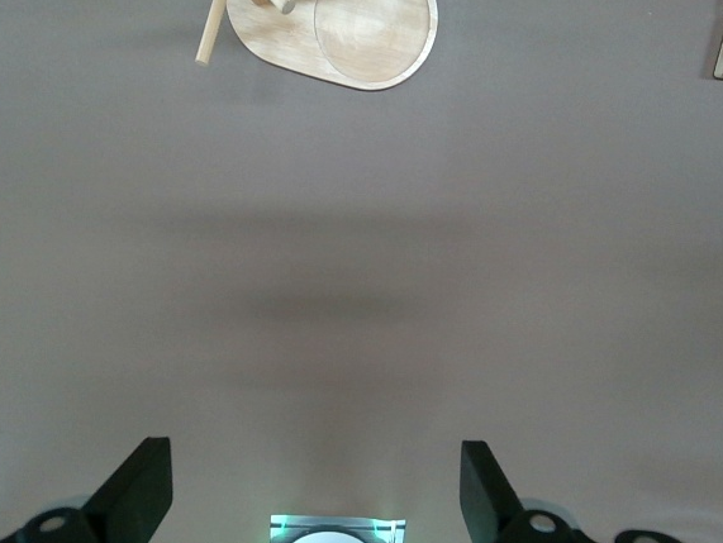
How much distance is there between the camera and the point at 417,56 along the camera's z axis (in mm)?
507

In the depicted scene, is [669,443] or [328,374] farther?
[669,443]

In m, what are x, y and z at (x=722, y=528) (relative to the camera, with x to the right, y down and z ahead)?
(0.533, 0.380, 0.741)

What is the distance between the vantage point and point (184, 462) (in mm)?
666

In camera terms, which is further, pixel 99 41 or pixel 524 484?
pixel 524 484

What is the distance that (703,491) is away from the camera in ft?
2.355

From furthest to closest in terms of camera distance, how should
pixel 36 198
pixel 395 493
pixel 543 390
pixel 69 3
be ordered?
pixel 395 493
pixel 543 390
pixel 36 198
pixel 69 3

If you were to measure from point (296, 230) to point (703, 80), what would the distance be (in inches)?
18.70

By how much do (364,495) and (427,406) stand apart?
16.7 cm

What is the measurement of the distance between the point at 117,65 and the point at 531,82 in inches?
17.31

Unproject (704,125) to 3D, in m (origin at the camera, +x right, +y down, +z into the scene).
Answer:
(0.383, -0.163, 0.549)

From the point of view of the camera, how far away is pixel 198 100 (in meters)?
0.517

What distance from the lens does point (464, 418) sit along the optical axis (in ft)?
2.167

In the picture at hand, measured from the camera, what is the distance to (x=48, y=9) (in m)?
0.482

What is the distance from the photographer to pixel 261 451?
2.180ft

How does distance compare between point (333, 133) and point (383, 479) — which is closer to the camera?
point (333, 133)

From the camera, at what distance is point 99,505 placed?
0.374 feet

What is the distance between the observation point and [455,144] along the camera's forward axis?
544mm

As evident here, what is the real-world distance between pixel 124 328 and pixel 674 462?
76.5cm

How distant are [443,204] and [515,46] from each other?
182mm

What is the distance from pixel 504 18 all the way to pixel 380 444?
538mm

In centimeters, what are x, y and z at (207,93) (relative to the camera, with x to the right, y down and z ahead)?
(-16.5, -19.1, 51.5)

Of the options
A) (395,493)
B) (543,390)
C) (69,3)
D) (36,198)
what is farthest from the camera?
(395,493)
